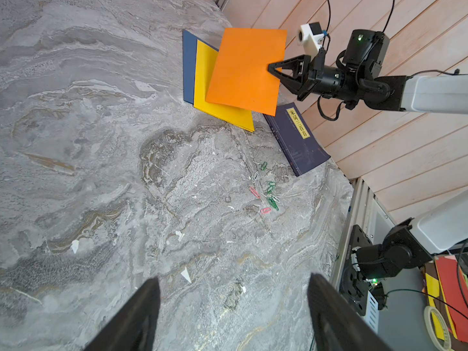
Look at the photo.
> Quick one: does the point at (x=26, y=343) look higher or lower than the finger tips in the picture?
In the picture, the point at (x=26, y=343) appears lower than the finger tips.
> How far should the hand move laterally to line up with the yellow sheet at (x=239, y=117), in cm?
My estimate is 1.0 cm right.
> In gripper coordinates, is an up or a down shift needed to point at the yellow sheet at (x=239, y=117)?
Move the gripper down.
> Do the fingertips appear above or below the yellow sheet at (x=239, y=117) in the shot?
In the shot, the fingertips are below the yellow sheet at (x=239, y=117).
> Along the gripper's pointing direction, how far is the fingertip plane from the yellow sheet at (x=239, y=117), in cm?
41.1 cm along the approach axis.
